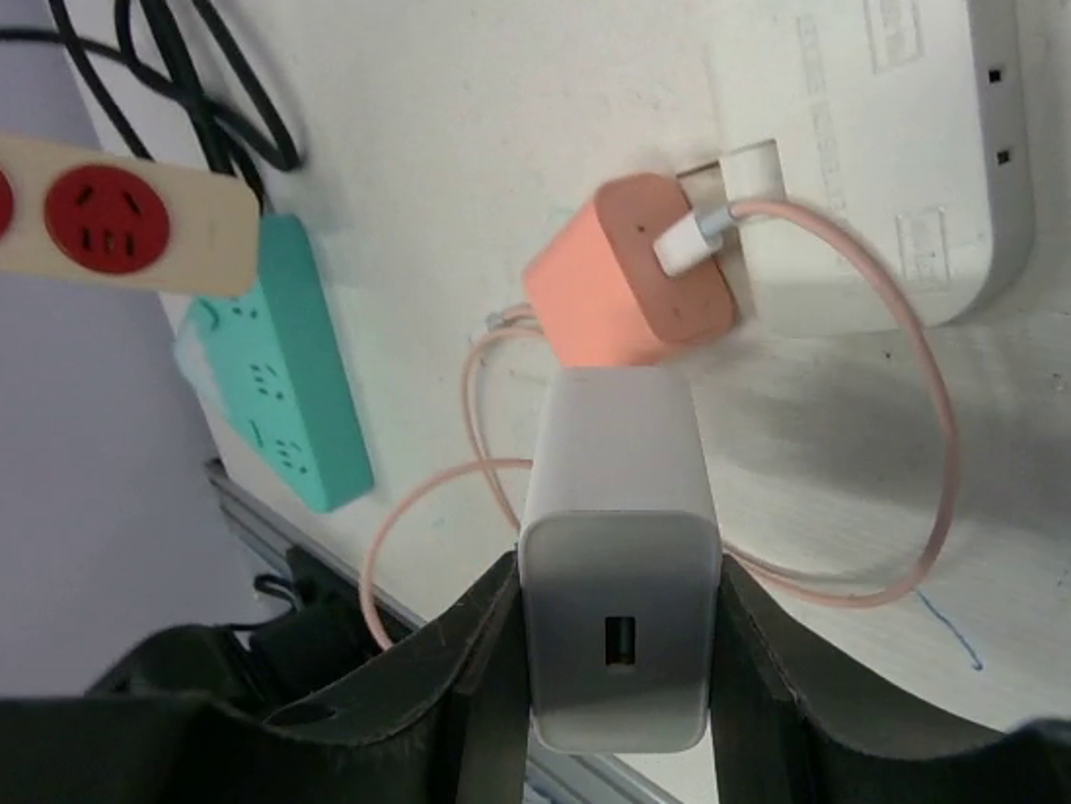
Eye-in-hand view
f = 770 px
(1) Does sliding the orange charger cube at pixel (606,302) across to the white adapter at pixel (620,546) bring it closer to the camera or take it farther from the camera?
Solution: closer
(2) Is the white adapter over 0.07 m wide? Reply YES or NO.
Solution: NO
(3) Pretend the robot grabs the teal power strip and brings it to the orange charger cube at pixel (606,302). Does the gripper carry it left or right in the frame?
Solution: right
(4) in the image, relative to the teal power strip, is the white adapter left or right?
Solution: right
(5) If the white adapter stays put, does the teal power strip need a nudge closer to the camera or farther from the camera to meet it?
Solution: closer
